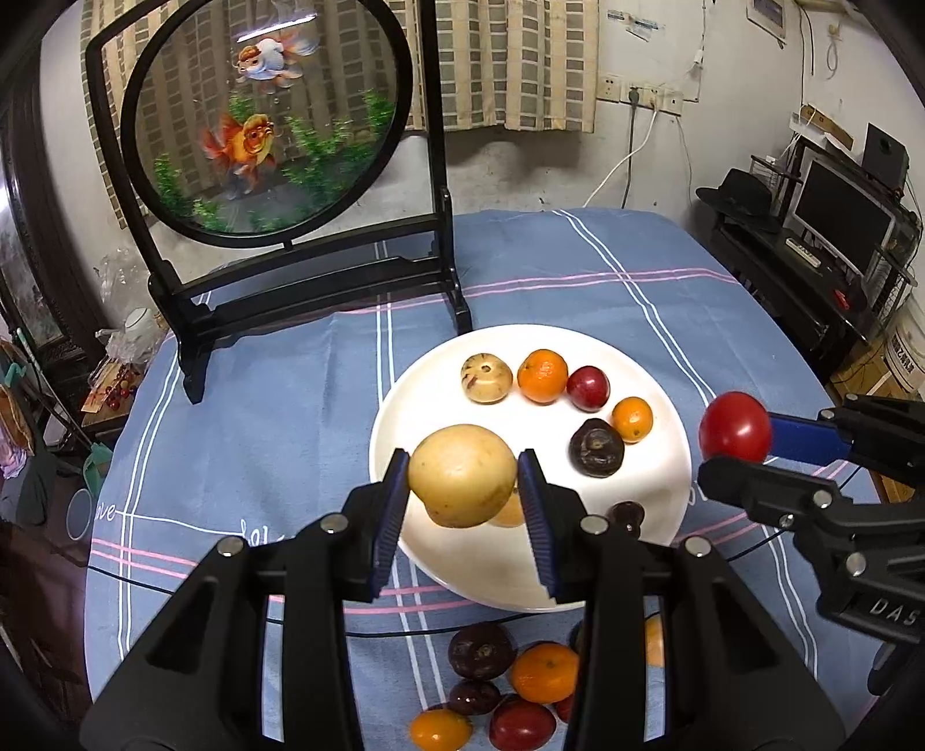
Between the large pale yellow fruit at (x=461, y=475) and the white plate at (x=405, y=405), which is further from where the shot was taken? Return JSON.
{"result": "white plate"}
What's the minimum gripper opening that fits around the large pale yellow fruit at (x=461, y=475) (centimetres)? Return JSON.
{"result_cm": 3.3}
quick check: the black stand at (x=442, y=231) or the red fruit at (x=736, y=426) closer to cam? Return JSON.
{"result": "red fruit"}
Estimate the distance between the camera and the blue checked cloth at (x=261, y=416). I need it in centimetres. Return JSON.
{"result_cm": 31.6}
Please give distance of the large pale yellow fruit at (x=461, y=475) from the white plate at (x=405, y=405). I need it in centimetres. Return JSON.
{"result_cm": 19.6}
